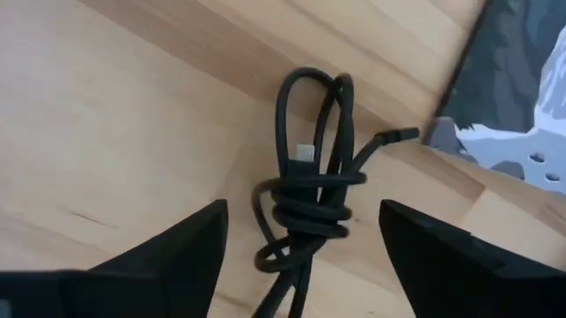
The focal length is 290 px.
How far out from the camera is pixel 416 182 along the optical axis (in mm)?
187

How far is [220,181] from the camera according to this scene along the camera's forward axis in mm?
166

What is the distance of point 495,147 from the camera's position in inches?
7.24

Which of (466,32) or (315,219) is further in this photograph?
(466,32)

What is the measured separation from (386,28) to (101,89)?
0.518 feet

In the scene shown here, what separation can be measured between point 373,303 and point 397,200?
78 millimetres

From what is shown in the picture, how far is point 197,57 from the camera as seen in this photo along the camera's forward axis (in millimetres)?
149

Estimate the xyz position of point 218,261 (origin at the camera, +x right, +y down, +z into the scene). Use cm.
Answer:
(-2.1, 3.3, 9.4)

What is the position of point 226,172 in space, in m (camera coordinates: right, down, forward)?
(-0.032, 0.007, 0.165)

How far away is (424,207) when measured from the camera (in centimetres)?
19.2

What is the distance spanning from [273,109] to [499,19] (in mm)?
144

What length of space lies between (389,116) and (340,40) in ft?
0.18

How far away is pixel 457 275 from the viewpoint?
0.216 feet

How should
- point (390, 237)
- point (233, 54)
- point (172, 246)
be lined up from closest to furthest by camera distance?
point (172, 246), point (390, 237), point (233, 54)

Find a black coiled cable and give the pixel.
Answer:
(309, 191)

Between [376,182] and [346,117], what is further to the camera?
[376,182]

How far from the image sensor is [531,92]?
180mm

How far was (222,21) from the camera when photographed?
0.15 meters
